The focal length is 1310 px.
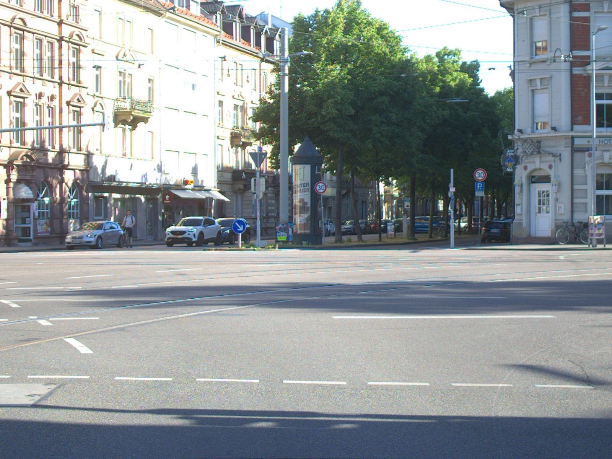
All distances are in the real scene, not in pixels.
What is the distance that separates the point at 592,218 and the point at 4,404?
50575 millimetres

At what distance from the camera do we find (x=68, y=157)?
72.9 metres

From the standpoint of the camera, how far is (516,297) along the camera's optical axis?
20680 millimetres

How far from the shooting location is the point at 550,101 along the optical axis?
59.2m

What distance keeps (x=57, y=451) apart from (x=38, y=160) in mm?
62126

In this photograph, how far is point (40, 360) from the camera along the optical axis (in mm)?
12038

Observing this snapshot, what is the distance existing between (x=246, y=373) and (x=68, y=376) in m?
1.52

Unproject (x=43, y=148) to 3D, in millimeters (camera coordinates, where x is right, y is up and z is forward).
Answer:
(-14002, 4300, 69779)

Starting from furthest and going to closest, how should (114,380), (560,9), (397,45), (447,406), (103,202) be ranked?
(103,202)
(397,45)
(560,9)
(114,380)
(447,406)

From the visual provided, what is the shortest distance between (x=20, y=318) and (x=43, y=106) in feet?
180

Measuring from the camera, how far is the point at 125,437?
8348 millimetres

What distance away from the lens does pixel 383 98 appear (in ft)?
228

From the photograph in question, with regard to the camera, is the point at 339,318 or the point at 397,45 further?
the point at 397,45

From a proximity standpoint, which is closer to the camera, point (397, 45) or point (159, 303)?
point (159, 303)

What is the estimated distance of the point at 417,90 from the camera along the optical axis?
69222 mm

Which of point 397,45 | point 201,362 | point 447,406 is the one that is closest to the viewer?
point 447,406

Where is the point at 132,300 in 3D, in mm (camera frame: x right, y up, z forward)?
(-2585, -1058, 19488)

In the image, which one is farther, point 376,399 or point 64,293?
point 64,293

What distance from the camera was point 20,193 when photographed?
67445 millimetres

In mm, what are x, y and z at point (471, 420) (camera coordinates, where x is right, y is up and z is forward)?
(1166, -1338, 9251)

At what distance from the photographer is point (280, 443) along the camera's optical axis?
8.27 m

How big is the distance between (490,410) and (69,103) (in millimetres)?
65467

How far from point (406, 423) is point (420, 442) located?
1.95ft
